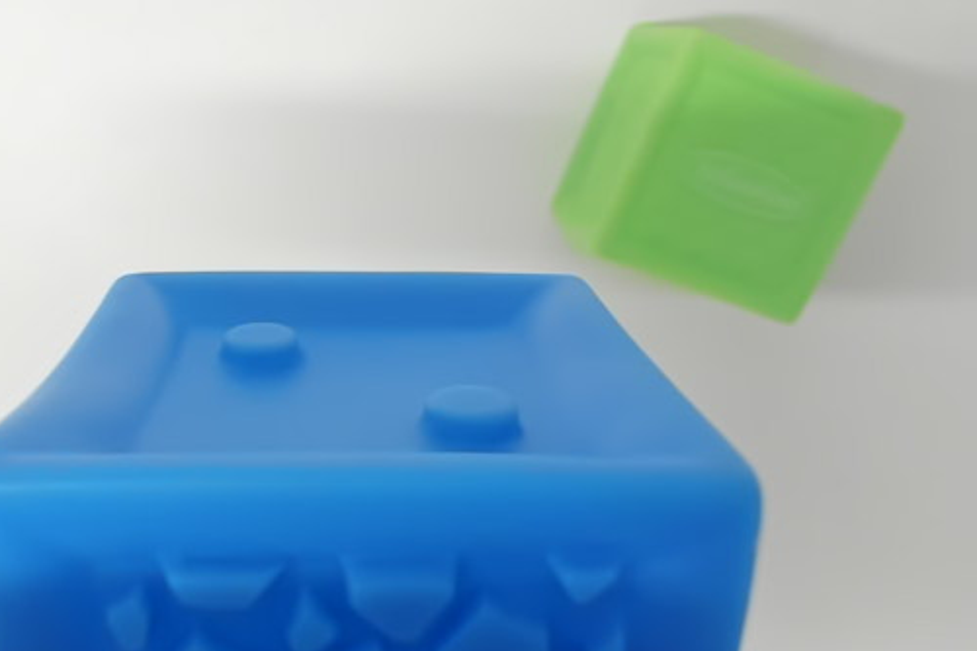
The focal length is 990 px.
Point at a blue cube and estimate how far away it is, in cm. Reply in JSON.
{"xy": [323, 526], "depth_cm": 6.9}
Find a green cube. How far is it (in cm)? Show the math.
Pixel: (723, 169)
Edge pixels: (593, 117), (849, 226)
Size in pixels = √((849 − 593)² + (226 − 117)²) = 278 px
Actual size ≈ 7.0 cm
Distance from the camera = focal length × actual size / size in pixels = 990 × 7.0 / 278 = 24.9 cm
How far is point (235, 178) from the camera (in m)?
0.284
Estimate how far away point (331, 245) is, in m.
0.289
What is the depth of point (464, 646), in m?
0.072
